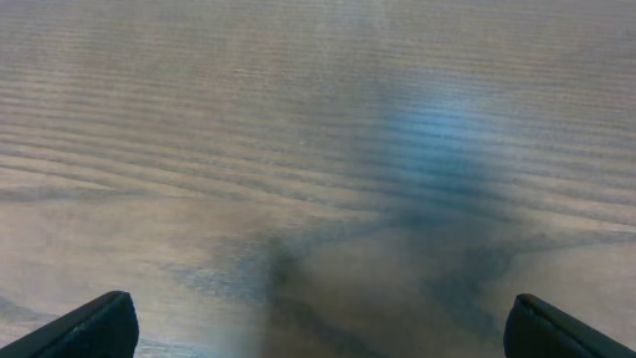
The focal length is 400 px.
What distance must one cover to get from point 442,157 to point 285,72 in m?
0.101

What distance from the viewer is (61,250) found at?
196mm

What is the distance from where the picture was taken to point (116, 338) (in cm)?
8.8

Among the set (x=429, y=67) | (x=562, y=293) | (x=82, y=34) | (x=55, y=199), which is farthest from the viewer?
(x=82, y=34)

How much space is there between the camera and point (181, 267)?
19.0 cm

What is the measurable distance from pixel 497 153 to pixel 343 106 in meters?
0.085

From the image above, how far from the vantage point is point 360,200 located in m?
0.200

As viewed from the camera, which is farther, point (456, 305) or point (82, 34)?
point (82, 34)

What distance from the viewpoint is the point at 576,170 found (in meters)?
0.202

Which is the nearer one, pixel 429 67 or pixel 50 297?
pixel 50 297

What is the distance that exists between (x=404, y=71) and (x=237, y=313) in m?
0.157

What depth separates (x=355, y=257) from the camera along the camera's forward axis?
0.189 meters

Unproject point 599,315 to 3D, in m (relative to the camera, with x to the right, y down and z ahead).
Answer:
(0.122, 0.059, 0.174)

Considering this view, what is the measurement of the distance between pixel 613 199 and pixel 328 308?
0.484 feet

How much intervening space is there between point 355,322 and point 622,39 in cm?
22.6

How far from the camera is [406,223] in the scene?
0.195 meters

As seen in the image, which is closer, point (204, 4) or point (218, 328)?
point (218, 328)

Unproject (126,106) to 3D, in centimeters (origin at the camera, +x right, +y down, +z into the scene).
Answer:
(-11.0, -4.2, 23.0)

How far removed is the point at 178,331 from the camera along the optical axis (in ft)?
0.588

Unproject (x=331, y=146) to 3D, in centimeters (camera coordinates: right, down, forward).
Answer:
(0.7, -1.8, 21.4)

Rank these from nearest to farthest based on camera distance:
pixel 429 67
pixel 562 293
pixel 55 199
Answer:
pixel 562 293
pixel 55 199
pixel 429 67

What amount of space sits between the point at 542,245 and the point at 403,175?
7.2cm

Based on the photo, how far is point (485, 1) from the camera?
0.251m
